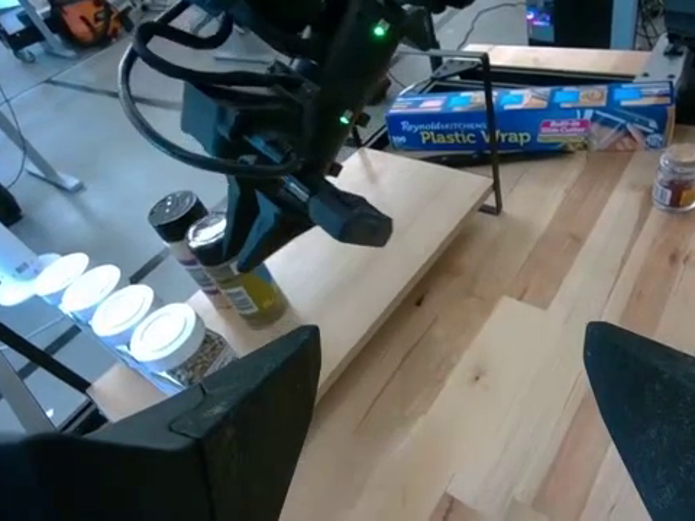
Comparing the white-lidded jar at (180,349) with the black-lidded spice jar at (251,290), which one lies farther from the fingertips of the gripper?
the black-lidded spice jar
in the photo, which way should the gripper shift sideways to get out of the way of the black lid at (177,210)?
right
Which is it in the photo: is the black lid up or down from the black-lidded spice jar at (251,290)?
up
